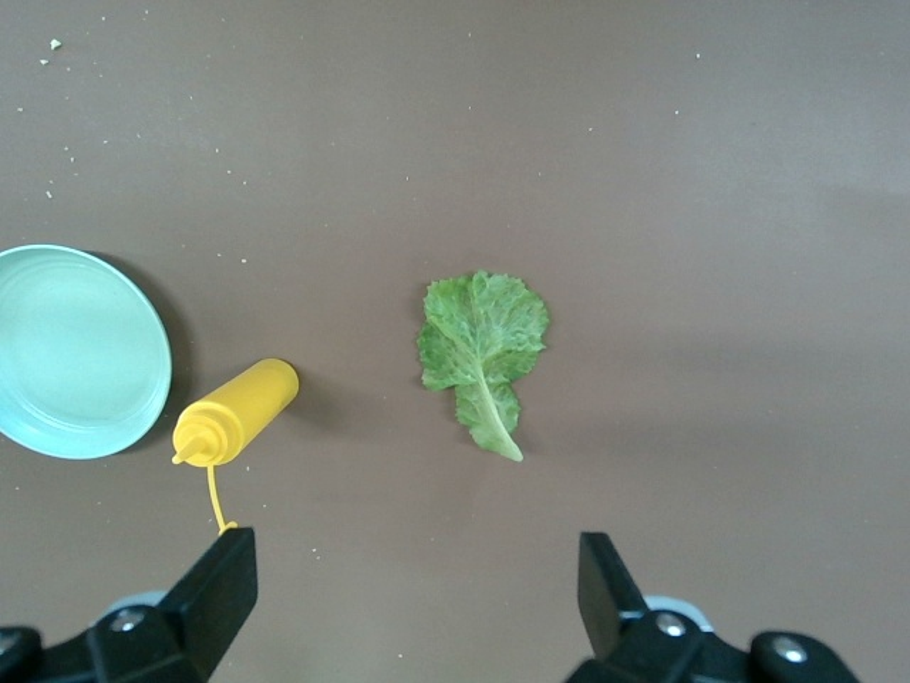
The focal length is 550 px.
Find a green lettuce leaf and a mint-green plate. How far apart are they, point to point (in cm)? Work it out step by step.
Green lettuce leaf: at (482, 349), depth ≈ 48.4 cm
Mint-green plate: at (71, 349), depth ≈ 51.3 cm
Offset across the image ≈ 38.5 cm
Depth offset = 51.3 - 48.4 = 2.9 cm
Total distance = √(offset across the image² + depth offset²) = √(38.5² + 2.9²) = 38.6 cm
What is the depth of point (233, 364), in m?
0.52
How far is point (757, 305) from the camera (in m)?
0.49
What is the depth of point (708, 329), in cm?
49.8
